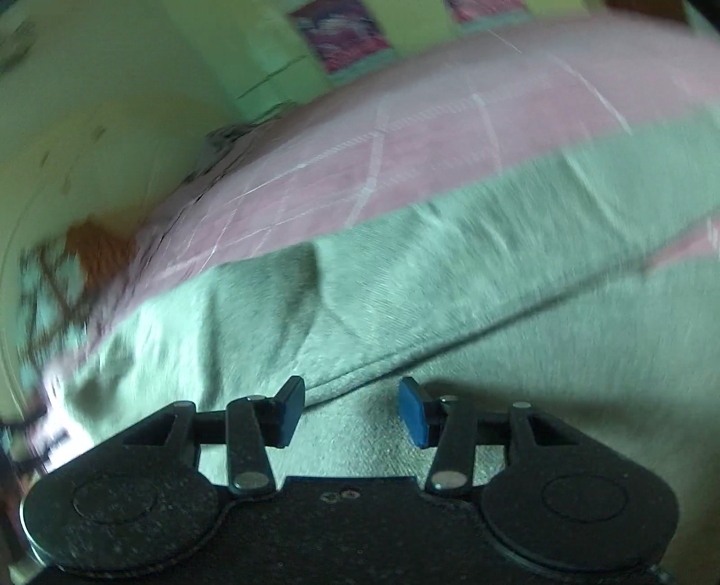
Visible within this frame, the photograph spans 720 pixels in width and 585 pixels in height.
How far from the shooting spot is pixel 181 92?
1.442 meters

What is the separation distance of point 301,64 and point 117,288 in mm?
1705

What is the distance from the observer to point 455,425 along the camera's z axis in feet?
0.269

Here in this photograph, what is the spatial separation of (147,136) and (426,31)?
1.601 metres

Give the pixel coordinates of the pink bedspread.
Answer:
(360,149)

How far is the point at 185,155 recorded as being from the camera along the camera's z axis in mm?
1453

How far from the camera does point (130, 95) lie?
1.153 m

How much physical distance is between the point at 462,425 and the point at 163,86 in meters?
2.134

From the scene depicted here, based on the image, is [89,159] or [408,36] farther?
[408,36]

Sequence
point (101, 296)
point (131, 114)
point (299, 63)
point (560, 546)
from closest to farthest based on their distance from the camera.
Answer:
point (560, 546), point (101, 296), point (131, 114), point (299, 63)

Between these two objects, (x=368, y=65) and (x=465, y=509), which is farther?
(x=368, y=65)

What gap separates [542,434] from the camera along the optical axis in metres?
0.079

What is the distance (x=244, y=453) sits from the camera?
67 mm

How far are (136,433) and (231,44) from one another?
7.955 feet

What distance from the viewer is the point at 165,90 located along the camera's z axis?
1.344m

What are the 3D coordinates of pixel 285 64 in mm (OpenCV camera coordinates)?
(-453, -1556, 1640)

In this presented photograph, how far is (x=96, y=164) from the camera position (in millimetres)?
1022

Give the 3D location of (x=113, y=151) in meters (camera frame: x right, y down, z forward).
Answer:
(-1.130, -0.739, 1.098)

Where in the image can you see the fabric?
(360, 374)

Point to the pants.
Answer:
[450, 279]
